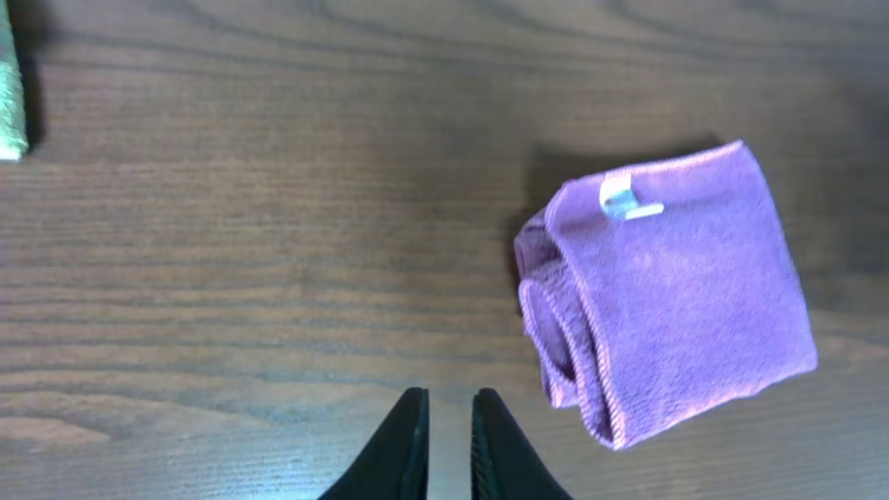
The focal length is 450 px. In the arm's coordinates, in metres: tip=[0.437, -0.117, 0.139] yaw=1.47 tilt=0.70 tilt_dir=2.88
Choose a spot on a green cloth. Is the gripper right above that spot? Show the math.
Green cloth: at (14, 140)
Where the gripper would land: (408, 377)
Error right in the image: about -0.200 m
Error up in the image: about 0.113 m
Image right, in the arm's axes = (cos(yaw), sin(yaw)) = (cos(1.47), sin(1.47)) = (0.101, 0.995)
Image up, in the arm's axes = (-sin(yaw), cos(yaw)) = (-0.995, 0.101)
Move = error right * image right + error up * image up = -0.200 * (0.101, 0.995) + 0.113 * (-0.995, 0.101) = (-0.133, -0.188) m
Goal = tip + move = (0.437, -0.117) + (-0.133, -0.188) = (0.304, -0.305) m
Length of the move = sqrt((-0.133)^2 + (-0.188)^2) = 0.230 m
Lined up (within 0.02 m)? 0.230 >= 0.02, so no
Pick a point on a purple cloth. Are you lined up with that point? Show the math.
Purple cloth: at (668, 328)
Where the gripper would land: (408, 377)
Error right in the image: about 0.120 m
Error up in the image: about 0.024 m
Image right, in the arm's axes = (cos(yaw), sin(yaw)) = (cos(1.47), sin(1.47)) = (0.101, 0.995)
Image up, in the arm's axes = (-sin(yaw), cos(yaw)) = (-0.995, 0.101)
Move = error right * image right + error up * image up = 0.120 * (0.101, 0.995) + 0.024 * (-0.995, 0.101) = (-0.012, 0.122) m
Goal = tip + move = (0.437, -0.117) + (-0.012, 0.122) = (0.425, 0.005) m
Length of the move = sqrt((-0.012)^2 + 0.122^2) = 0.123 m
Lined up (within 0.02 m)? 0.123 >= 0.02, so no
